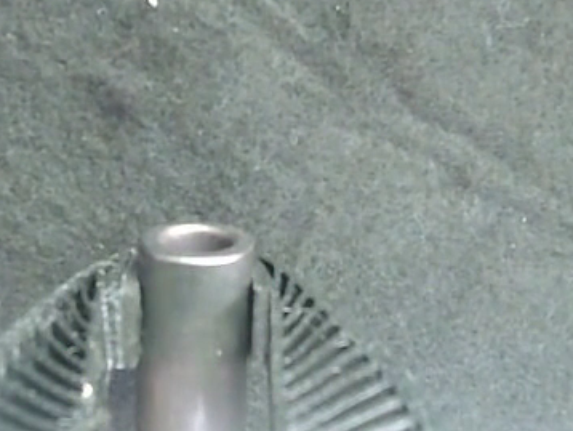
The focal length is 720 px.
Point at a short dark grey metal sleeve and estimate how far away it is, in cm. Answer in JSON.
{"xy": [194, 266], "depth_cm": 11.1}
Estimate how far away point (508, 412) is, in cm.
14.8
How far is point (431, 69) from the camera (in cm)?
14.5
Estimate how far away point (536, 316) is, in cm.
14.9
